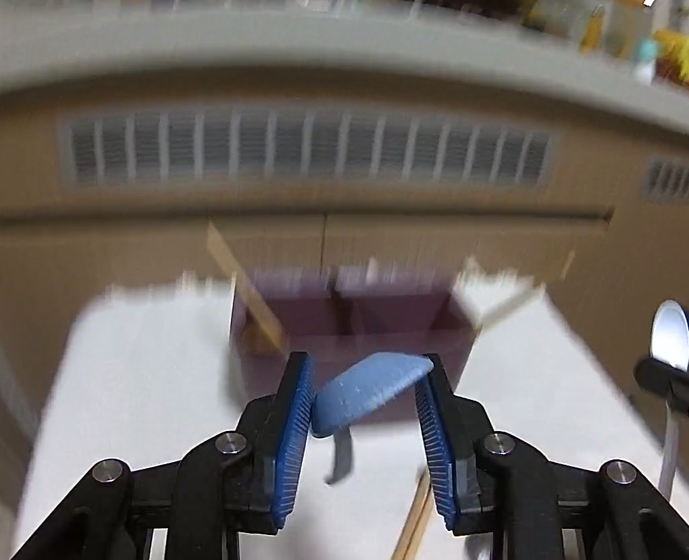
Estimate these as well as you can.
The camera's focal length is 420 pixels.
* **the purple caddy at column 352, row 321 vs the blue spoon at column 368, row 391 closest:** The blue spoon.
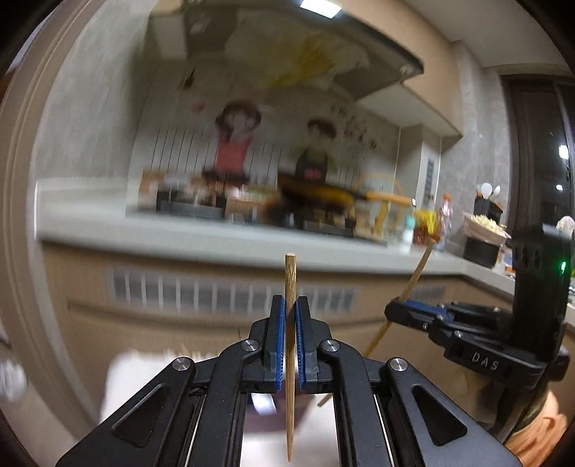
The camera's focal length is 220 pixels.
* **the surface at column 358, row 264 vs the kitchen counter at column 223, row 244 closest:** The kitchen counter at column 223, row 244.
